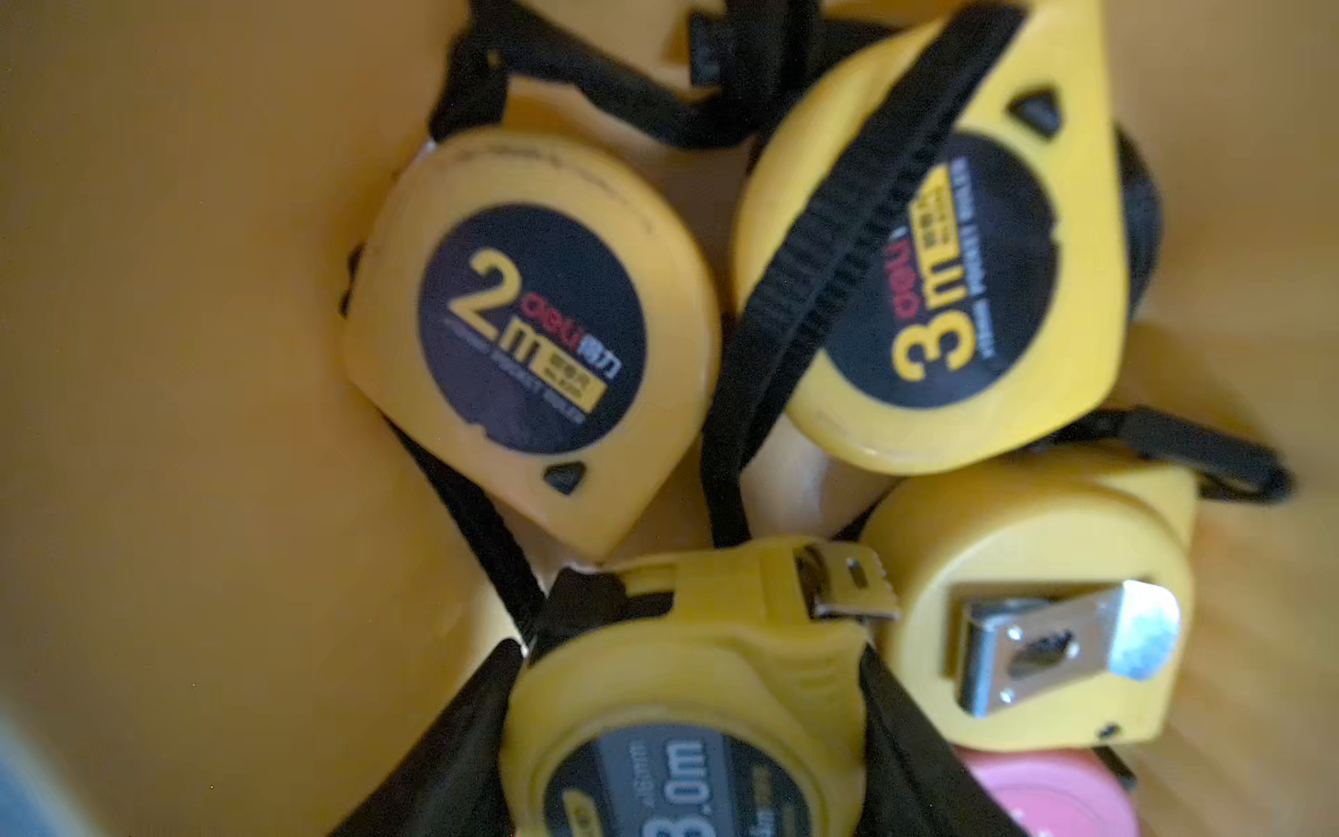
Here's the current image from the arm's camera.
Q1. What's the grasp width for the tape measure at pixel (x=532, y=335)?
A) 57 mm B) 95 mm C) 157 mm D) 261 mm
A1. A)

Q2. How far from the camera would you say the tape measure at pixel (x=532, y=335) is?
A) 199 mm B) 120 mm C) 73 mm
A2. C)

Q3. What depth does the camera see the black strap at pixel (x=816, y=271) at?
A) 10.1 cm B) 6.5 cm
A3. B)

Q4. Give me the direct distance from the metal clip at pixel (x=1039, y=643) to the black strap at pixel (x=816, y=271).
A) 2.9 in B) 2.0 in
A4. A)

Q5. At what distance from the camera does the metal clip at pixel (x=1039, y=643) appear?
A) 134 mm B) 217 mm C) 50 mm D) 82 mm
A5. D)

